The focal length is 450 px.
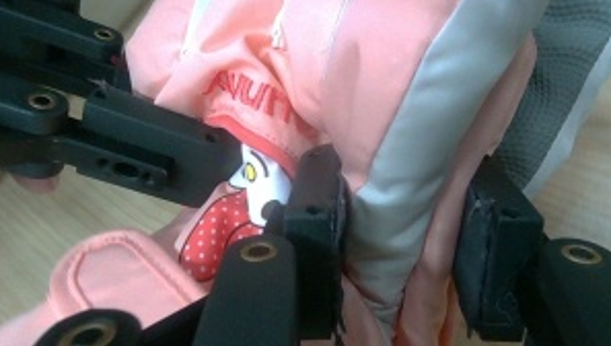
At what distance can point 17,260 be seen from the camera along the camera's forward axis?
0.240 m

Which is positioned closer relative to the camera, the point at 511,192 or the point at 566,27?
the point at 511,192

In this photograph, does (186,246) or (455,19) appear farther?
(186,246)

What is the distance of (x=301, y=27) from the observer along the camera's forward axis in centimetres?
8.5

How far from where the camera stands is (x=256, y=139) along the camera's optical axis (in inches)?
3.64

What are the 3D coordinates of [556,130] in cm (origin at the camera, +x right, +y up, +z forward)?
(6.5, 1.1, 11.0)

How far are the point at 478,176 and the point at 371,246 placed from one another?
26mm

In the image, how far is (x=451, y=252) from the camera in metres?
0.089

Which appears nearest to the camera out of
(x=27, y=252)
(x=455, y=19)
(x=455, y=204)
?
(x=455, y=19)

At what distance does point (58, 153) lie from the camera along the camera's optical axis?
0.089 meters

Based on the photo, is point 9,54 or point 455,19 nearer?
point 455,19

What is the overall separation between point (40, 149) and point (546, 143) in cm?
11.4

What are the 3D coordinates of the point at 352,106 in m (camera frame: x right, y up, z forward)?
(0.009, 0.012, 0.079)

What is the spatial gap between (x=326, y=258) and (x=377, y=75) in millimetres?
32

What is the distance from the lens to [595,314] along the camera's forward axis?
0.054 m

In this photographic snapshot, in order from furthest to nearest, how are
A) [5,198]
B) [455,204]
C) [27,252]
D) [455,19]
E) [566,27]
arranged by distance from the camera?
[5,198] → [27,252] → [566,27] → [455,204] → [455,19]

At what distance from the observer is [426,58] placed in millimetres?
68

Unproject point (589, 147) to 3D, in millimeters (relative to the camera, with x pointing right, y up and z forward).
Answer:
(103, 9, 152)

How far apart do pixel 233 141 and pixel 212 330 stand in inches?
1.94

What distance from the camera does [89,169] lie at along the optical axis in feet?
0.304

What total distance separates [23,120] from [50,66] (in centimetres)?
5.6

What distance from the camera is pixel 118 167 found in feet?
0.308
